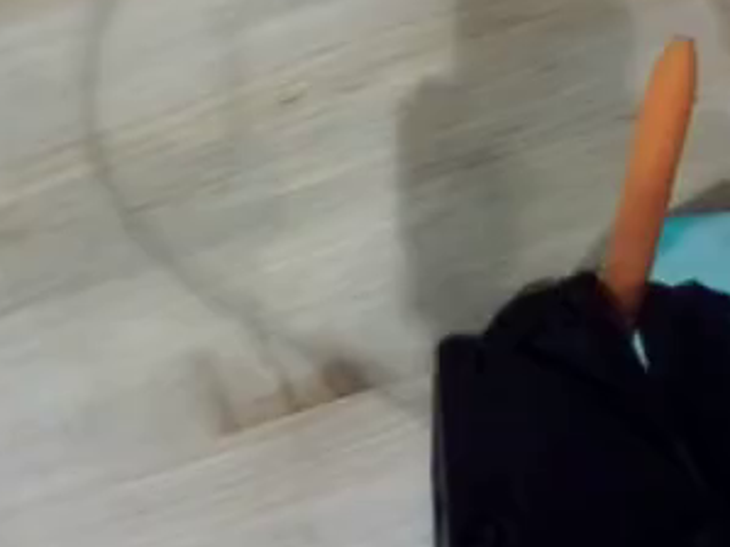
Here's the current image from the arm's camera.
Q: Checking: how far is the spot at x=279, y=377 from my camera right now (centimeters)? Reply in plain English.
A: The camera sees the spot at x=279, y=377 at a depth of 44.4 centimetres.
Q: Checking: how far is the spot at x=313, y=260 from my camera right now (centimeters)? Reply in plain English.
A: The camera sees the spot at x=313, y=260 at a depth of 42.8 centimetres.
Q: Checking: how far is the spot at x=1, y=15 from my camera right now (centimeters)? Reply in plain English.
A: The camera sees the spot at x=1, y=15 at a depth of 40.1 centimetres.
